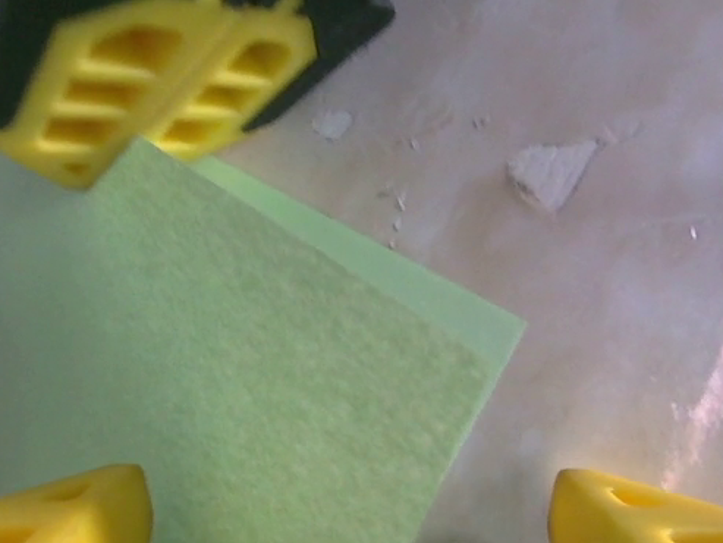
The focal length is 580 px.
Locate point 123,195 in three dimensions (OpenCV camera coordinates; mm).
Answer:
(-49, -15, 117)

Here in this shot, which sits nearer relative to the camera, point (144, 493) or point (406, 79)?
point (144, 493)

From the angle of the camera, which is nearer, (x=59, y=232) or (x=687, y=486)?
(x=687, y=486)

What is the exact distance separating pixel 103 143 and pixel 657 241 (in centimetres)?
9.7

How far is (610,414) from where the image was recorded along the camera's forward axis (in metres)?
0.100

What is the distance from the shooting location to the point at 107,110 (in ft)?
0.272

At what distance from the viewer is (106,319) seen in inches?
4.45

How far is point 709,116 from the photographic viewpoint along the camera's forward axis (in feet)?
0.355

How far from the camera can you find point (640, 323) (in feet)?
0.336

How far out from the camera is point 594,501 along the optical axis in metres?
0.080

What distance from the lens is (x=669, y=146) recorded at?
108 mm

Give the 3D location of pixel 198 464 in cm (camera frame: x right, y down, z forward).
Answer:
(-3.0, 3.6, 10.6)

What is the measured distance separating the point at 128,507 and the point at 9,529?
0.018 meters

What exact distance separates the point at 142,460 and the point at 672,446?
0.311 feet

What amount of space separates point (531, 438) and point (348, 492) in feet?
0.111

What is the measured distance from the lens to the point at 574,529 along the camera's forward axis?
0.085 m

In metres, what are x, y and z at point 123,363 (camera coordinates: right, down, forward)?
(-0.046, 0.018, 0.111)

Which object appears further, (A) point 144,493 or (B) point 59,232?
(B) point 59,232

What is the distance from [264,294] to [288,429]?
2.6 cm

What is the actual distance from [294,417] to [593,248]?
0.206ft

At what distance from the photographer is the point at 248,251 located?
112 mm
